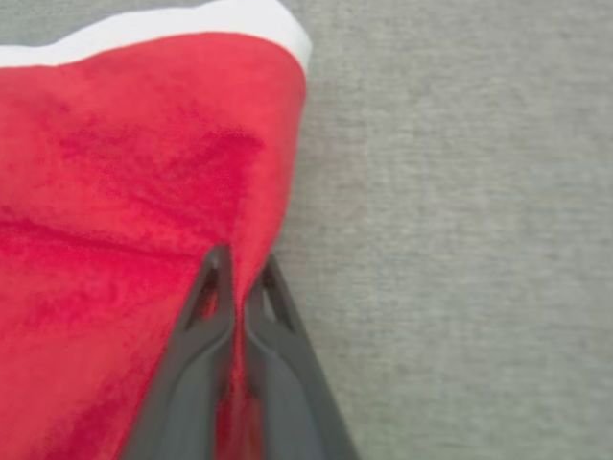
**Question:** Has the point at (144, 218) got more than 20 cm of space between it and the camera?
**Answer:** no

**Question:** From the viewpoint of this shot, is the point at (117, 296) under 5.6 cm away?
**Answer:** no

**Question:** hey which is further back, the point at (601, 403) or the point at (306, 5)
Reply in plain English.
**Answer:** Of the point at (601, 403) and the point at (306, 5), the one with the larger depth is the point at (306, 5).

